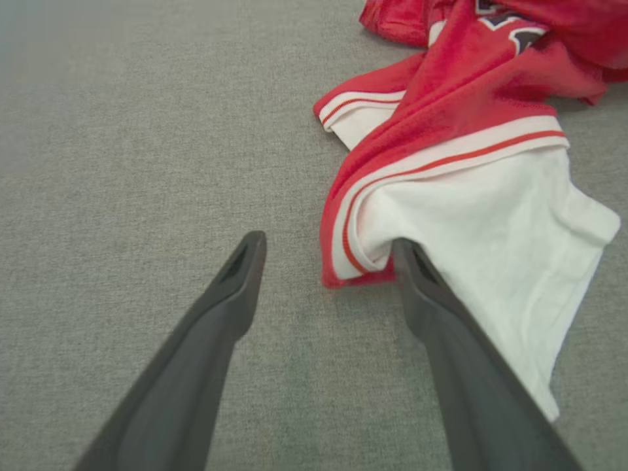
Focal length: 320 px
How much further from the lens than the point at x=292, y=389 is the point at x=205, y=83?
8.0cm
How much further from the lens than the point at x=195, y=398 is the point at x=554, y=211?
9.1cm
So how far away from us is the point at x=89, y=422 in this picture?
14.6cm
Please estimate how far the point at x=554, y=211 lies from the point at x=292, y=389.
15.3cm
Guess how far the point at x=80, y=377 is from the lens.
15.3cm
